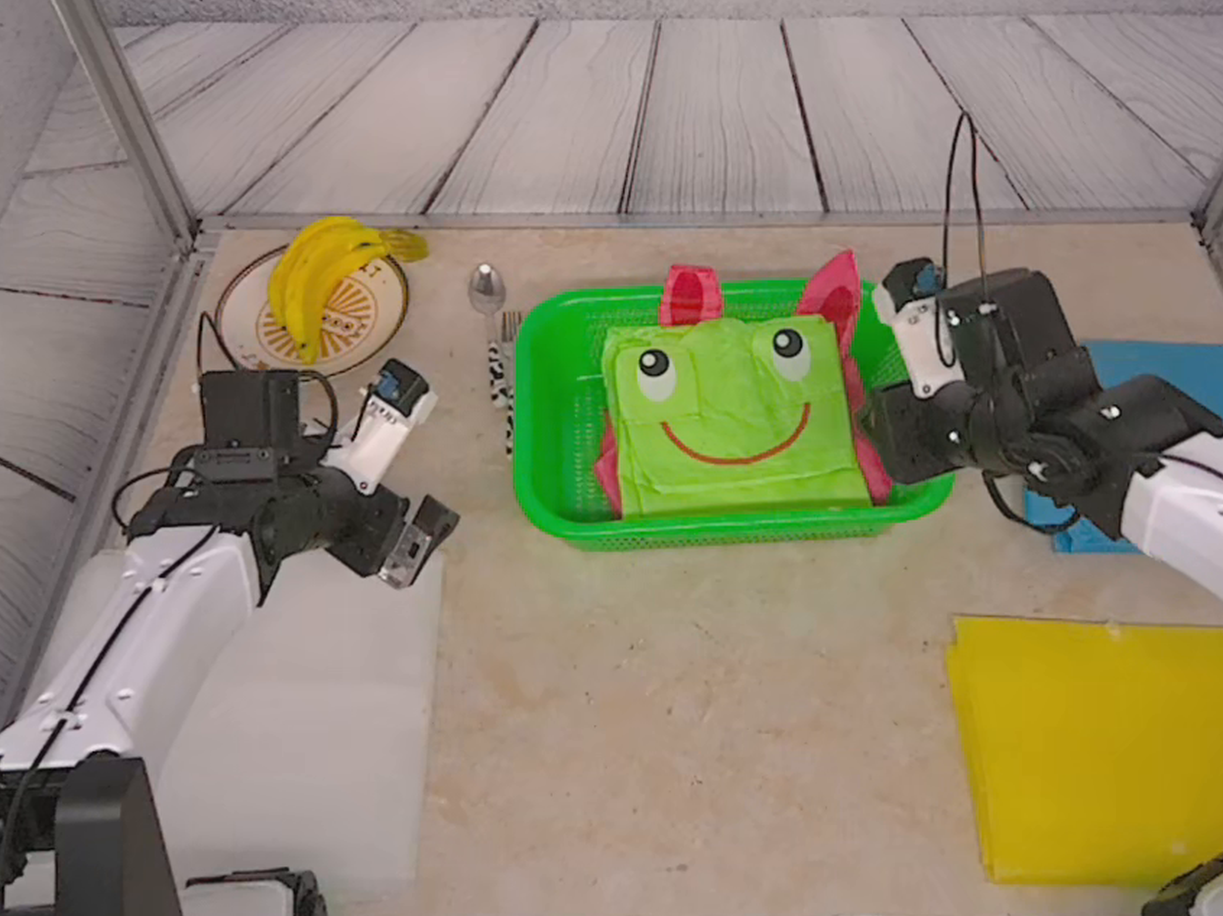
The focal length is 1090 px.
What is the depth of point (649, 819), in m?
0.828
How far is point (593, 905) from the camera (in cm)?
79.1
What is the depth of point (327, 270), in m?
1.141
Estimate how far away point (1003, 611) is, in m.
0.937
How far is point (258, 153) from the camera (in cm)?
120.5
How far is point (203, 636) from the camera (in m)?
0.555
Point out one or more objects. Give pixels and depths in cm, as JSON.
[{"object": "cow pattern handle spoon", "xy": [489, 289], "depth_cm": 115.9}, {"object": "yellow banana bunch", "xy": [323, 252], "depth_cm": 112.3}]
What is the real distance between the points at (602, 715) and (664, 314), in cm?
36.8
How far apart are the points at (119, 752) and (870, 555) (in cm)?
67.2
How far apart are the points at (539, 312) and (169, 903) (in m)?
0.635
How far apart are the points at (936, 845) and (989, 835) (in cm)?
4.1
